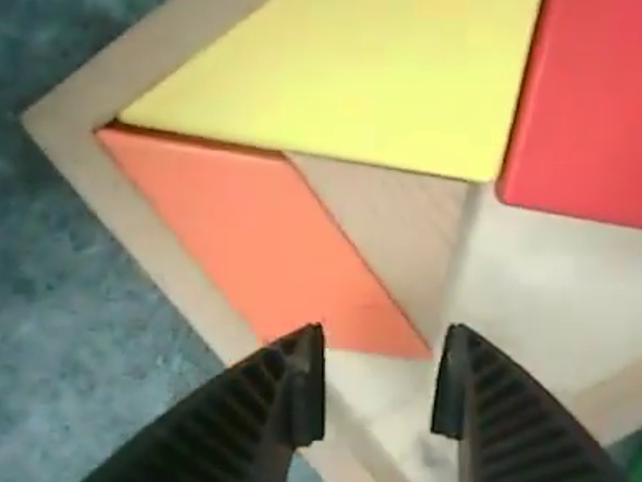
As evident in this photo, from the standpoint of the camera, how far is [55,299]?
154 mm

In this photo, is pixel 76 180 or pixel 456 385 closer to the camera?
pixel 456 385

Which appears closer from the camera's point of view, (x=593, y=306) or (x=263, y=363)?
(x=263, y=363)

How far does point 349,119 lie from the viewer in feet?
0.433

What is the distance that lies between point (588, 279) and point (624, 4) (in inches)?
2.16

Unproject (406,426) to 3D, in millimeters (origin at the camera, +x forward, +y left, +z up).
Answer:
(161, -18, -40)

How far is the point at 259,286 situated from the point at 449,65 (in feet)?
0.176

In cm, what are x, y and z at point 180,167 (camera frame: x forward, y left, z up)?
(13.6, 2.5, 1.3)

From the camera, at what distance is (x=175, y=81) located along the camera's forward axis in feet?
0.431

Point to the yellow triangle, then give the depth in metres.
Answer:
(378, 48), 0.128 metres

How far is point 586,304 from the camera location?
0.501 ft

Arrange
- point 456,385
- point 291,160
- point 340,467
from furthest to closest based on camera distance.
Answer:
point 340,467
point 291,160
point 456,385

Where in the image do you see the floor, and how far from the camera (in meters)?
(543,279), 0.151 meters

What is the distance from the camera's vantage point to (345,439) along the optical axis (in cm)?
15.6

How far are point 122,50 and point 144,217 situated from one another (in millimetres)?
30

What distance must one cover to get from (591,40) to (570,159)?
0.83 inches

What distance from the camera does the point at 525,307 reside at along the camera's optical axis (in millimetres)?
153

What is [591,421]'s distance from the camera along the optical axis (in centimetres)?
15.4

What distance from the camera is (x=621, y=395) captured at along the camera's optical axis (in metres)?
0.153
